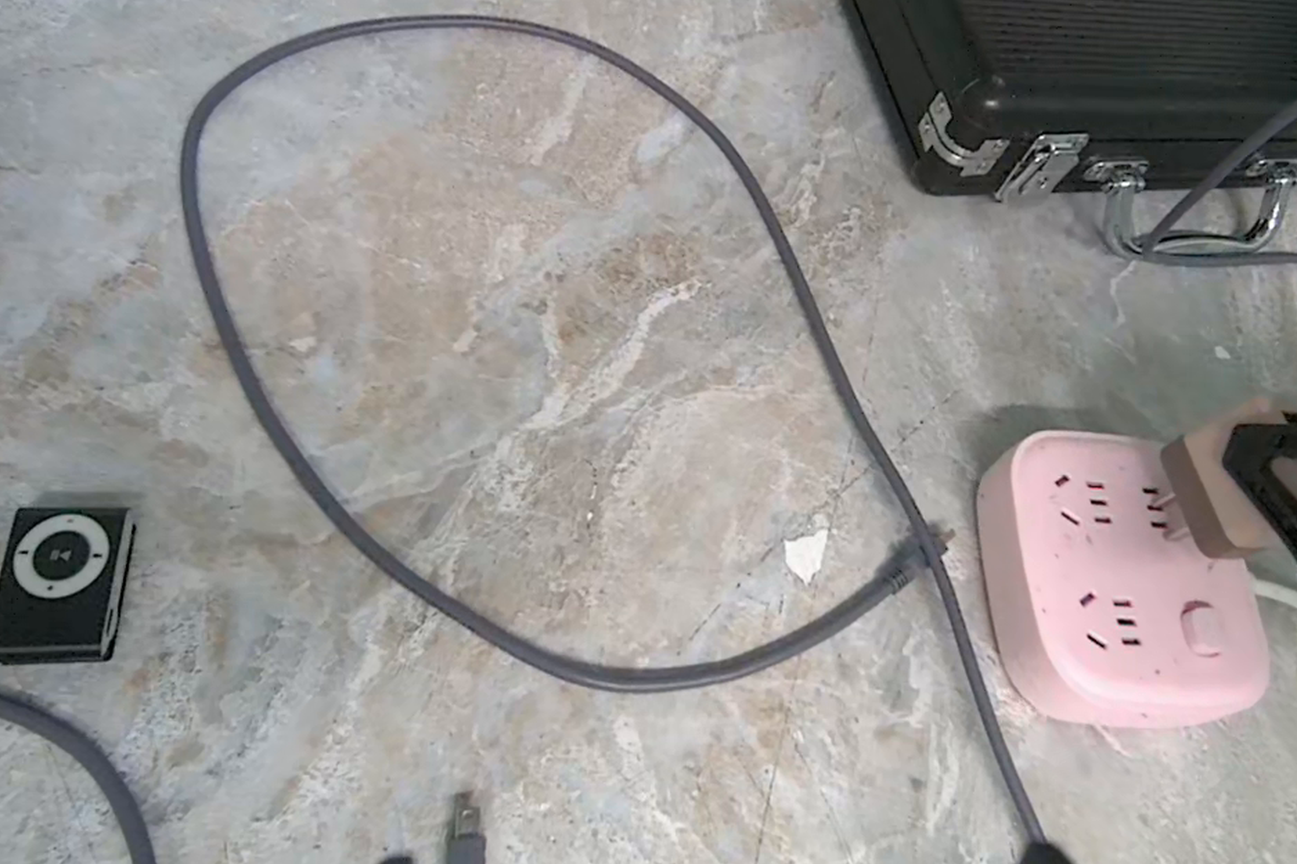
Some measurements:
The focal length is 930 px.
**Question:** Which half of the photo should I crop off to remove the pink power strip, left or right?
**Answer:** Right.

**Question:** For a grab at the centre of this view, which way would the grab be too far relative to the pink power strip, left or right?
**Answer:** Left.

